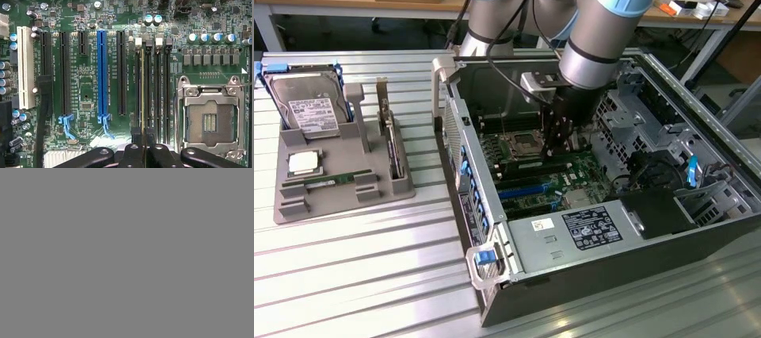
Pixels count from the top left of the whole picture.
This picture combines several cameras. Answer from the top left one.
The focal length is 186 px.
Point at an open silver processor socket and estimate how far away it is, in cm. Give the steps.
Position in the image: (210, 117)
Endpoints: (179, 119), (244, 118)
Span in pixels = sqrt((244 - 179)^2 + (119 - 118)^2) = 65 px
True span ≈ 7.1 cm
Depth = focal length * true span / span in pixels = 186 * 7.1 / 65 = 20.3 cm
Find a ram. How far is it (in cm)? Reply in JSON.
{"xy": [142, 89], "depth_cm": 20.1}
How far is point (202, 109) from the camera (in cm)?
20.0
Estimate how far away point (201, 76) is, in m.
0.201
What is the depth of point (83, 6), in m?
0.198
